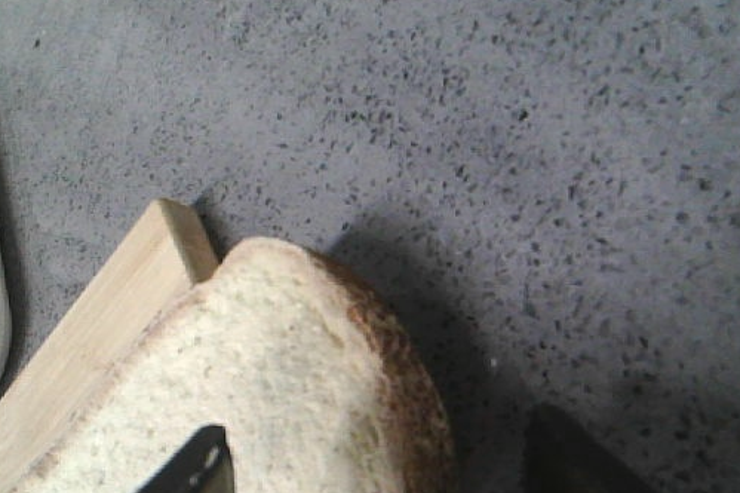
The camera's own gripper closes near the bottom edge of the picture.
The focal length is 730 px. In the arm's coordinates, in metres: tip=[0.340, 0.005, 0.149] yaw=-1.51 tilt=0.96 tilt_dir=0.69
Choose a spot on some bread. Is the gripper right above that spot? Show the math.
Bread: at (255, 437)
Where the gripper would land: (539, 487)
Offset right in the picture ≈ -0.050 m
Offset up in the picture ≈ 0.012 m
Picture right, in the arm's axes = (cos(yaw), sin(yaw)) = (cos(-1.51), sin(-1.51)) = (0.061, -0.998)
Picture up, in the arm's axes = (-sin(yaw), cos(yaw)) = (0.998, 0.061)
Move = offset right · picture right + offset up · picture up = -0.050 · (0.061, -0.998) + 0.012 · (0.998, 0.061) = (0.009, 0.051) m
Target = tip + move = (0.340, 0.005) + (0.009, 0.051) = (0.349, 0.056) m
Distance to move = √(0.009² + 0.051²) = 0.052 m
Lined up (within 0.02 m)? 0.052 ≥ 0.02, so no
